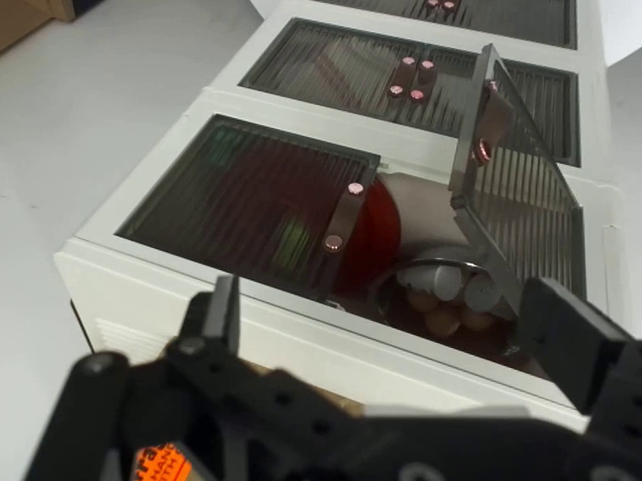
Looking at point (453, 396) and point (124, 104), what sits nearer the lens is point (453, 396).
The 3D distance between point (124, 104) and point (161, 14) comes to 43.5 cm.
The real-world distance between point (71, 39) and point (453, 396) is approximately 127.5 cm.
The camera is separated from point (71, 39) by 122.8 cm.
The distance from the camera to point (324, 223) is 47.7 cm.
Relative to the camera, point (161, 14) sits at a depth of 134.8 cm.
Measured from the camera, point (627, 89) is 133.5 cm away.
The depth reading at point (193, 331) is 12.3 cm.
